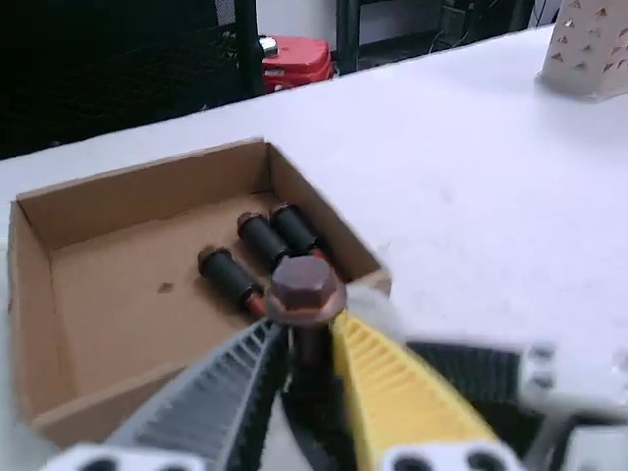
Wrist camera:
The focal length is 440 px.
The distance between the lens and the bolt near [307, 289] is 10.6 cm.
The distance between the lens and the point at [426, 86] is 43.2 cm.
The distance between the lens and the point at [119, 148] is 39.1 cm.
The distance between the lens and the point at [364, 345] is 10.2 cm.
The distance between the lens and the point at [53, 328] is 24.2 cm.
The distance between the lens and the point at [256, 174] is 31.5 cm.
